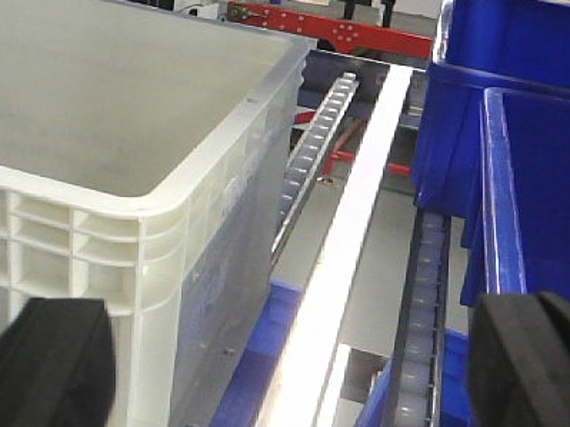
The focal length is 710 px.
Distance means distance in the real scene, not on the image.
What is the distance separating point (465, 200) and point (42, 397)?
0.699m

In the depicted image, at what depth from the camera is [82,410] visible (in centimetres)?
9.7

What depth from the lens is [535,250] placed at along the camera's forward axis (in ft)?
2.404

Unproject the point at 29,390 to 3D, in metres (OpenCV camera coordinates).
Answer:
(-0.032, 0.022, 0.090)

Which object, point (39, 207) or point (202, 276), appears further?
point (202, 276)

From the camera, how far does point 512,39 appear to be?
1.119m

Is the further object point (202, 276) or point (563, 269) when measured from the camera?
point (563, 269)

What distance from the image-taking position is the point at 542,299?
11.1 centimetres

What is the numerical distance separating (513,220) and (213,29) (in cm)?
25.7

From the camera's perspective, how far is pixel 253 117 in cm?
39.0

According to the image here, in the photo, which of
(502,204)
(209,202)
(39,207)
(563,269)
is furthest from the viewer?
(563,269)

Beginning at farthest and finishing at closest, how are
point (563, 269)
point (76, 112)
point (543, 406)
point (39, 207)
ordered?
point (563, 269), point (76, 112), point (39, 207), point (543, 406)

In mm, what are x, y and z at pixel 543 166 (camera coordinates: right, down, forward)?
(256, -47, 696)

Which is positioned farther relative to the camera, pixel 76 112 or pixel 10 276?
pixel 76 112

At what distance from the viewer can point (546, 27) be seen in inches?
43.49

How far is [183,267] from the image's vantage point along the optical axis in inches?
12.84

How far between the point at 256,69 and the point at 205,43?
44mm

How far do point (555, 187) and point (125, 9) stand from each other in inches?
17.52

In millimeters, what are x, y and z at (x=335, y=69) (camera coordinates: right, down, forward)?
(87, -252, 1216)

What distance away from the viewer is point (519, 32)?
1114mm

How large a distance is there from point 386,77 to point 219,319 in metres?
0.745

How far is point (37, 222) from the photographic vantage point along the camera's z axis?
11.47 inches

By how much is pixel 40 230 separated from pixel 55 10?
1.026 ft
